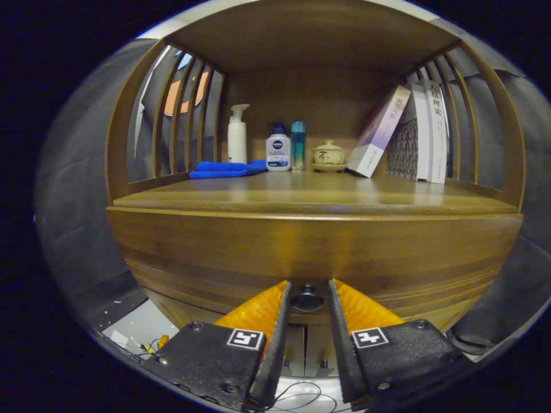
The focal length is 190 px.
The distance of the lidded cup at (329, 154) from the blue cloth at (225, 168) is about 22.2 cm.
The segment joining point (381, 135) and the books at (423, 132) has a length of 9.2 cm.
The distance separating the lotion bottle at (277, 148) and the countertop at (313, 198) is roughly 33.8 cm.
